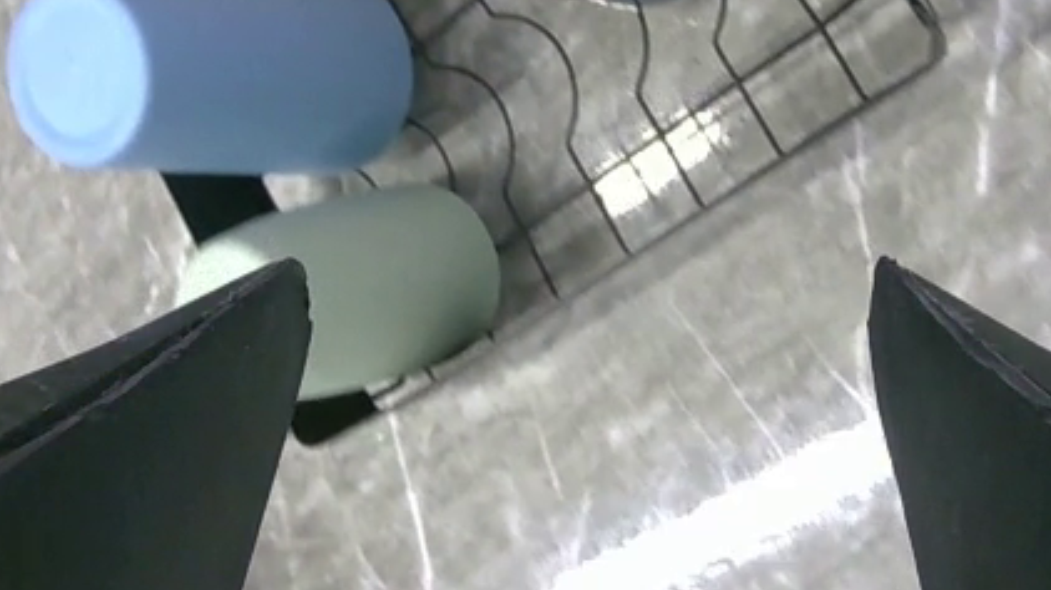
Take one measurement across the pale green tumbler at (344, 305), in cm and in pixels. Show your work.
True span ~ 7.0 cm
Endpoints: (319, 204), (366, 392)
Span in the image = sqrt((366 - 319)**2 + (392 - 204)**2) = 194 px
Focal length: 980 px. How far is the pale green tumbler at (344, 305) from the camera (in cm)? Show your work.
Distance = focal length * true span / span in the image = 980 * 7.0 / 194 = 35.4 cm
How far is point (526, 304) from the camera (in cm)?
42.0
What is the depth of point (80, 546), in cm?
8.9
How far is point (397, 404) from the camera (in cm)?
44.9
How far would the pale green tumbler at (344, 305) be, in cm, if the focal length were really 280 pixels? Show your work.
Distance = focal length * true span / span in the image = 280 * 7.0 / 194 = 10.1 cm
